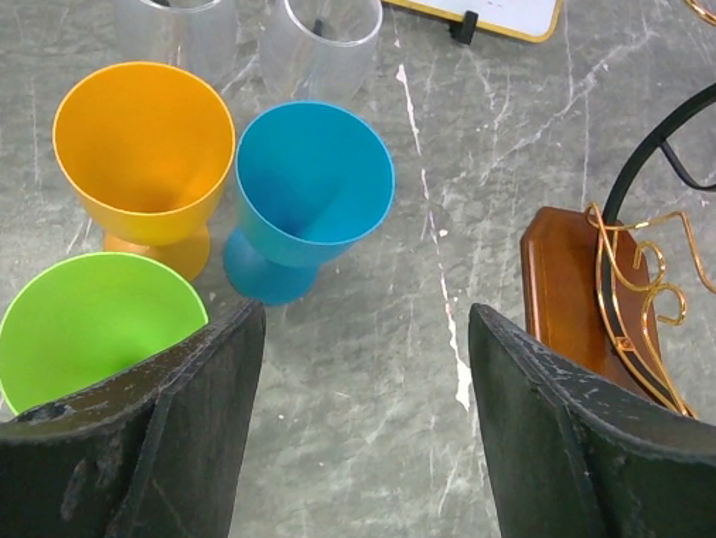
Prompt: Does the spot at pixel (317,429) lie farther from the camera than the spot at pixel (631,64)? Return a boolean.
Response: false

Prompt: Depth reading at the spot at pixel (576,54) (centimeters)? Round it. Leave out the unit.
Response: 61

Prompt: Hey, which is nearer the camera, the spot at pixel (481,491) or the spot at pixel (166,132)?
Response: spot at pixel (481,491)

Prompt: How far does the spot at pixel (576,54) sit from the spot at pixel (518,81) (centimeters)? Round it. Leave out the unit.
Response: 10

Prompt: What's the depth of the spot at pixel (518,81) in this frame (centimeters)? Round it. Leave out the unit.
Response: 57

Prompt: How far away does the spot at pixel (255,436) sit from the point where this was shot (centimeters)? Round it. Leave out the unit.
Response: 40

